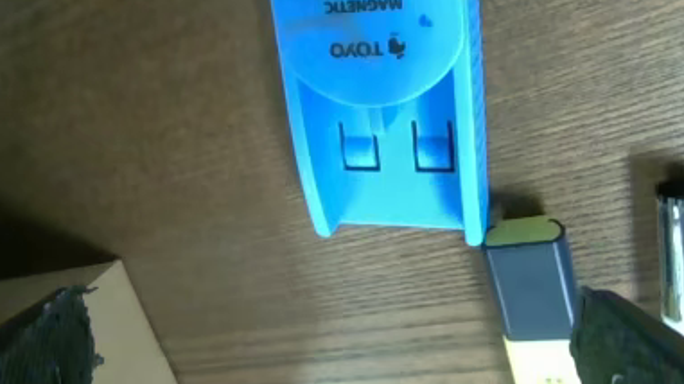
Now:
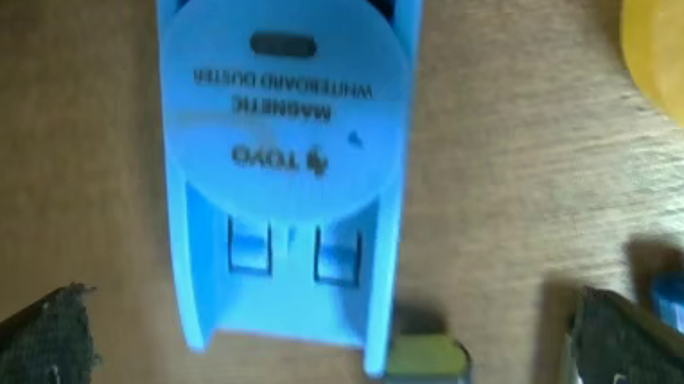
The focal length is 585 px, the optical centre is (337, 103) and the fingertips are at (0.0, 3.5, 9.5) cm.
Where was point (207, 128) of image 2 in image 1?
[308, 32]
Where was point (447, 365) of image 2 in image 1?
[543, 235]
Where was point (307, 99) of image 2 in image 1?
out of view
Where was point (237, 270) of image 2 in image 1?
[351, 169]
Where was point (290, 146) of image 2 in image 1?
[374, 36]
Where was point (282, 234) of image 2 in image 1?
[380, 125]
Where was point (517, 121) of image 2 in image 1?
[578, 3]
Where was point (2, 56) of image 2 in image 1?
[158, 18]
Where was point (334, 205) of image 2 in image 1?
[416, 83]
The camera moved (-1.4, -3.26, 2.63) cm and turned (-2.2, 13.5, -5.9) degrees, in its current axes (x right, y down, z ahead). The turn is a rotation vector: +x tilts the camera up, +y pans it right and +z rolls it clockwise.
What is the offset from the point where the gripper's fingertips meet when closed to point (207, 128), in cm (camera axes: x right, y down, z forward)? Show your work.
Same point in image 1: (308, 32)
Lens distortion: small
Corrected for the turn = (308, 32) rotated by (2.2, -13.5, 5.9) degrees = (174, -4)
Shift in y = -4 − 128 = -132 px
Pixels from centre = -4 − 103 = -107 px
Depth = (focal length × move down − pixels from centre × move ahead) / shift = (585 × (-3.26) − (-107) × 2.63) / (-132) = (-1907.1 − (-281.41)) / (-132) = -1625.69 / (-132) = 12.3 cm
Right of the camera = (x − centre x) × depth / focal length = (207 − 337) × 12.3 / 585 = -2.7 cm
Down from the camera = (y − centre y) × depth / focal length = (128 − 103) × 12.3 / 585 = 0.5 cm
From the fingertips = (right, down, depth) − fingertips = (-2.7, 0.5, 12.3) − (0.0, 3.5, 9.5) = (-2.7, -3.0, 2.8) cm
Between the fingers? no
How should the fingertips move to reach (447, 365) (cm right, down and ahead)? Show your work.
Same point in image 1: (543, 235)
Lens distortion: small
Corrected for the turn = (543, 235) rotated by (2.2, -13.5, 5.9) degrees = (384, 218)
Shift in y = 218 − 365 = -147 px
Pixels from centre = 218 − 103 = 115 px
Depth = (focal length × move down − pixels from centre × move ahead) / shift = (585 × (-3.26) − 115 × 2.63) / (-147) = (-1907.1 − 302.45) / (-147) = -2209.55 / (-147) = 15.0 cm
Right of the camera = (x − centre x) × depth / focal length = (447 − 337) × 15.0 / 585 = 2.8 cm
Down from the camera = (y − centre y) × depth / focal length = (365 − 103) × 15.0 / 585 = 6.7 cm
From the fingertips = (right, down, depth) − fingertips = (2.8, 6.7, 15.0) − (0.0, 3.5, 9.5) = (2.8, 3.2, 5.5) cm
Between the fingers? no
